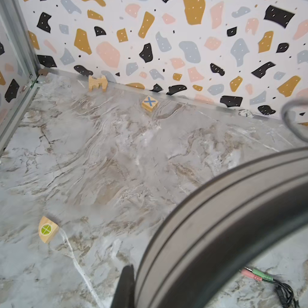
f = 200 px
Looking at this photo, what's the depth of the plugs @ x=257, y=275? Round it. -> 35 centimeters.
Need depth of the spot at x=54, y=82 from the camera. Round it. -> 50 centimeters.
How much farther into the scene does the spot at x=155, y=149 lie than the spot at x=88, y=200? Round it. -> 8 centimeters.
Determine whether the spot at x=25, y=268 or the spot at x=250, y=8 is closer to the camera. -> The spot at x=25, y=268.
